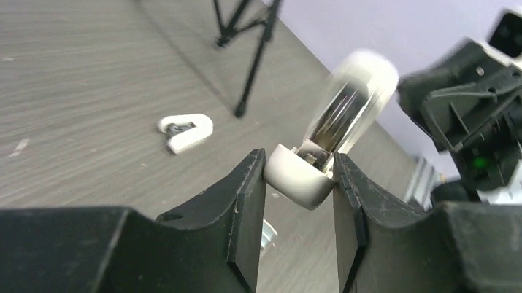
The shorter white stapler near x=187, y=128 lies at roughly 41.9cm from the camera.
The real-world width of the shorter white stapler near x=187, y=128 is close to 5.7cm.
